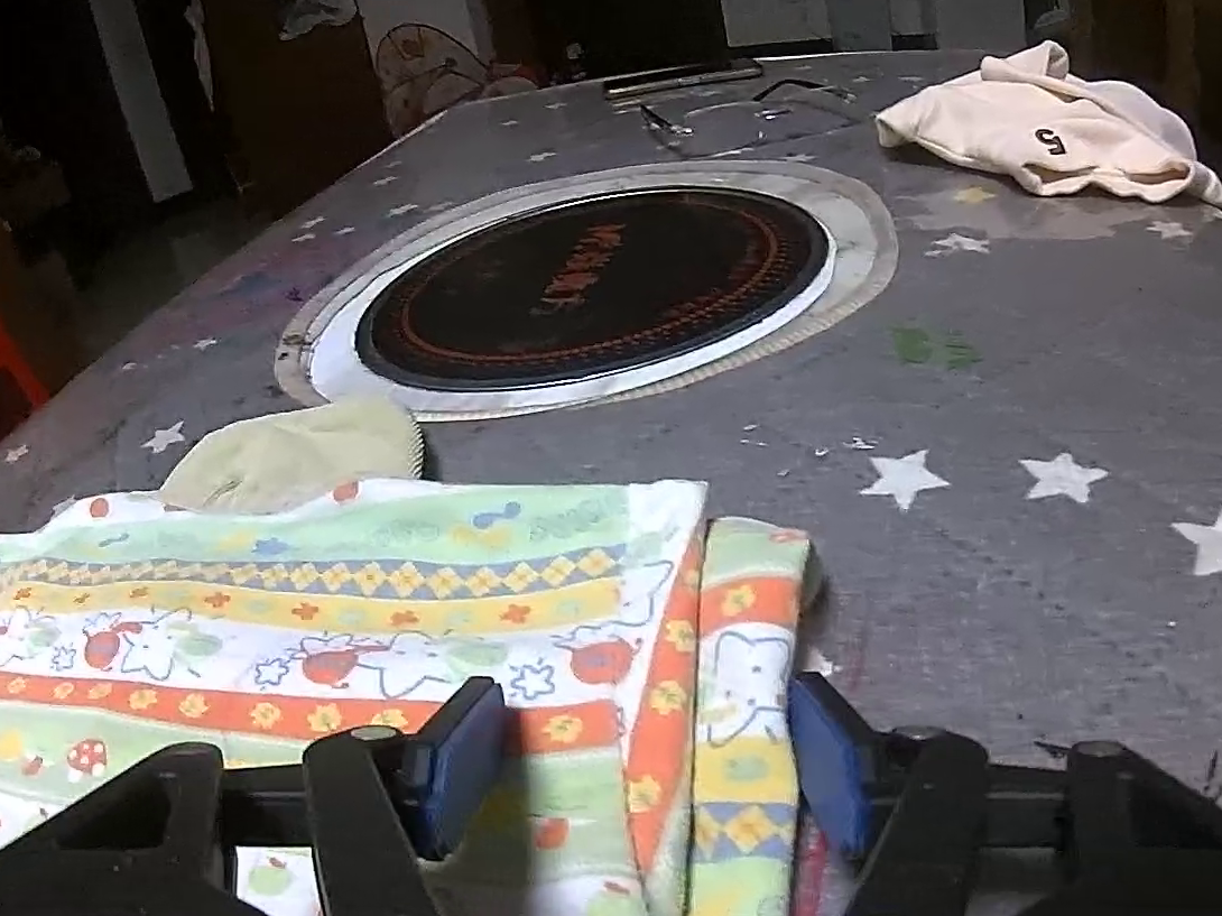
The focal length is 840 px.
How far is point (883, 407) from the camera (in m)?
0.255
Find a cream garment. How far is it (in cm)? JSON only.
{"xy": [1024, 120], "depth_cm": 40.2}
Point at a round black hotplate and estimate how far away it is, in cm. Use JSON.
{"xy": [613, 283], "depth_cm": 38.3}
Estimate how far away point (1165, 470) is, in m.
0.207
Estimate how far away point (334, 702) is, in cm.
17.1
